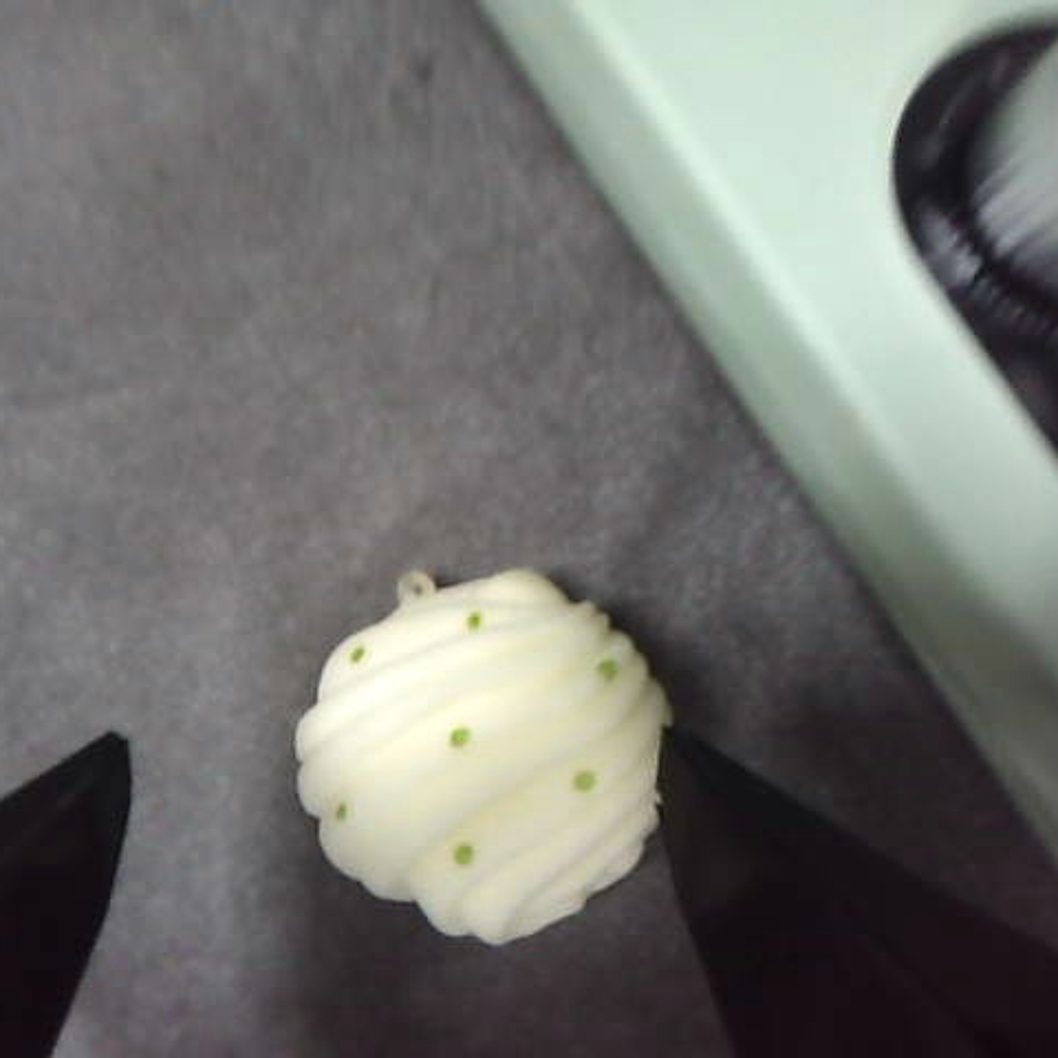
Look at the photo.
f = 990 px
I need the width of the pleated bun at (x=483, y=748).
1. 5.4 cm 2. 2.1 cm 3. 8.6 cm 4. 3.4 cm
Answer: 1
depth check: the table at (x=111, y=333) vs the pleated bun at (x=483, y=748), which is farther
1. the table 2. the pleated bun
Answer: 1
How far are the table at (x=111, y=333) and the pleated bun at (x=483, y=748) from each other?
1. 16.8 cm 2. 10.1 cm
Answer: 2
